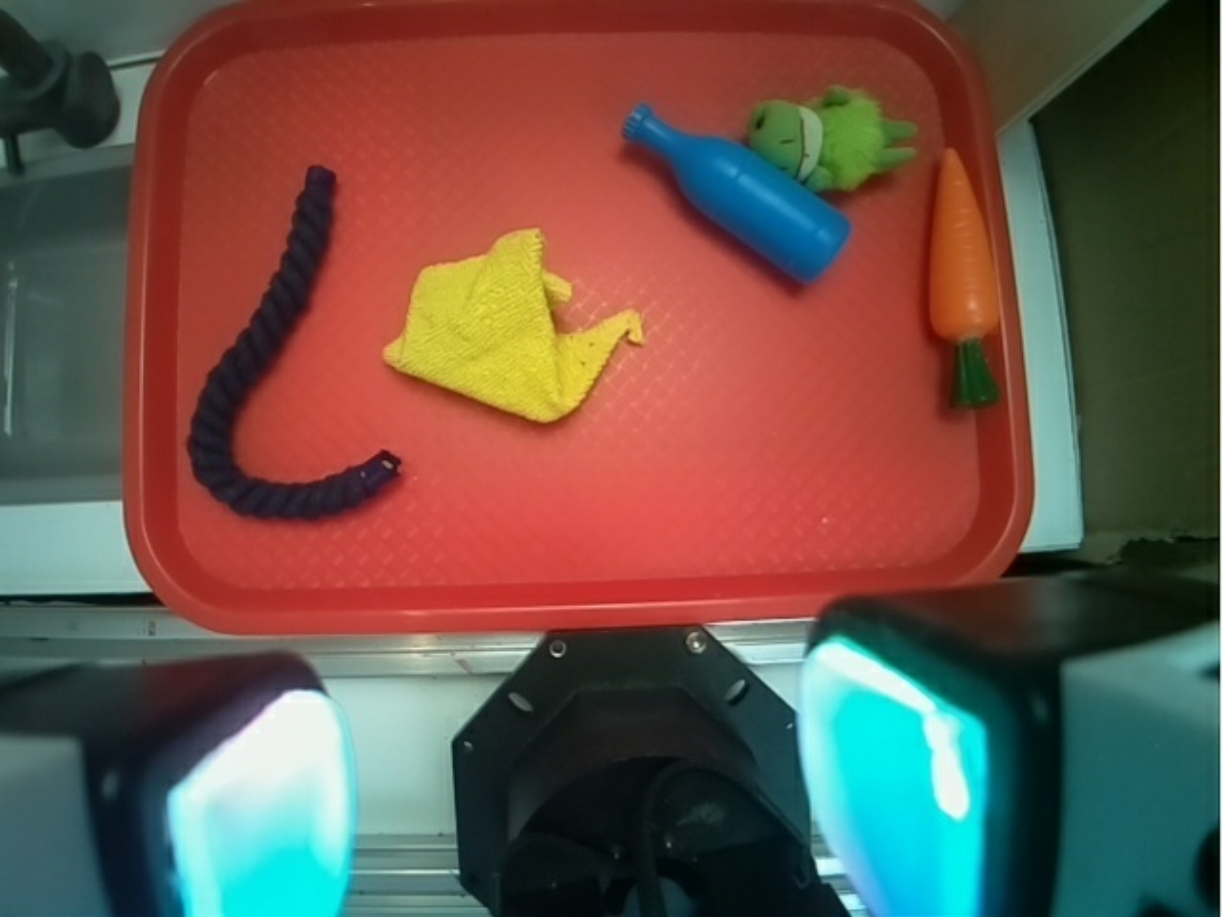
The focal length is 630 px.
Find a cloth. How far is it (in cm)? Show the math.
Pixel: (501, 329)
Edges: (427, 266), (584, 398)
Apparent span = sqrt((584 - 427)^2 + (398 - 266)^2) = 205 px
Real span ≈ 8.4 cm
Distance = focal length * real span / apparent span = 630 * 8.4 / 205 = 25.8 cm
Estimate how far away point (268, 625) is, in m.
0.27
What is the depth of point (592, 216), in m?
0.29
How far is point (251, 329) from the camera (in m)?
0.27
